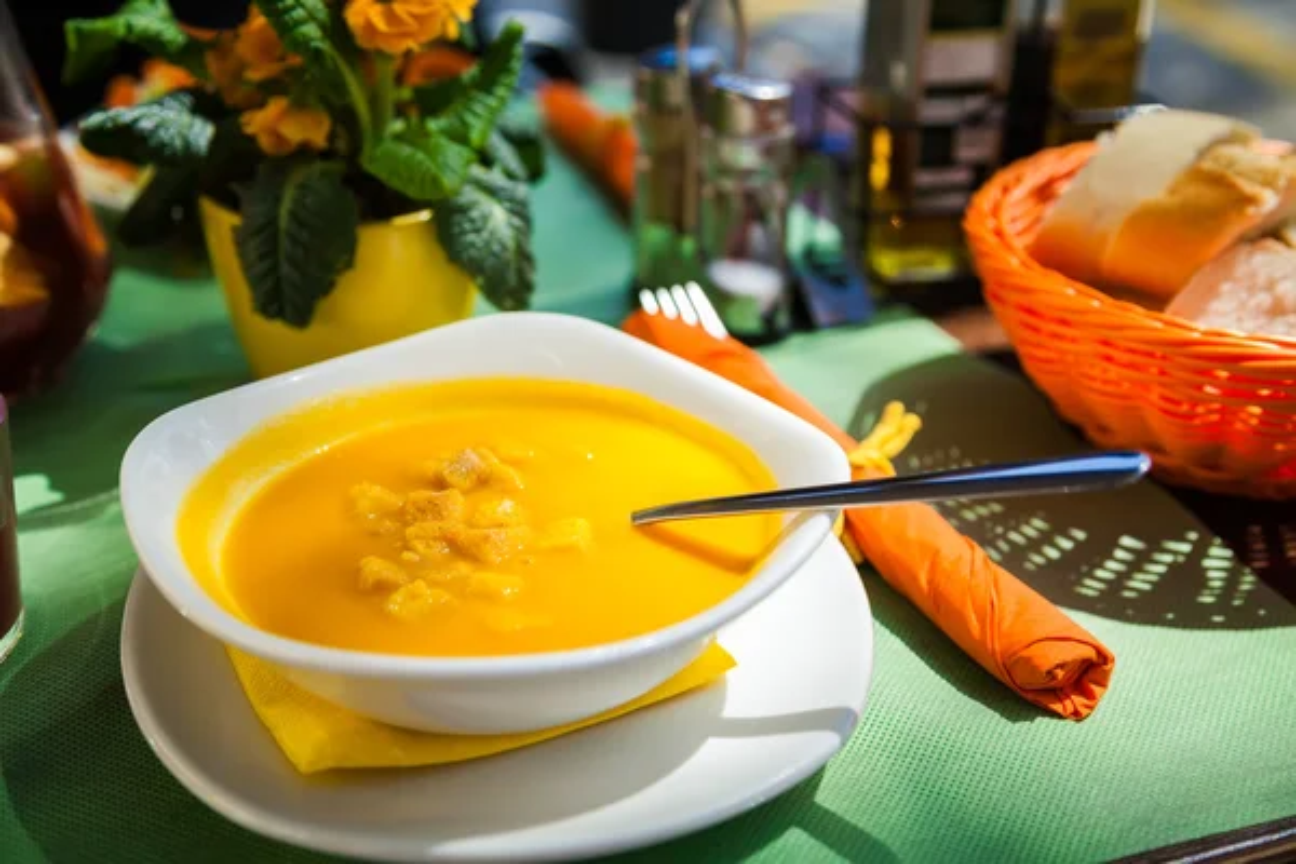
* **3D distance between the white bowl of soup located at (471,521) and the salt shaker located at (746,204):** 0.257 metres
* **estimated depth of the salt shaker located at (746,204):** 0.719 metres
* **depth reading for the yellow napkin located at (405,748):** 0.453 metres
* **measured depth of the yellow flower pot:** 0.623 metres
* **the white bowl of soup observed depth:** 0.498 metres
* **dist the point at (558,586) to the yellow flower pot located at (357,299):** 0.179 metres
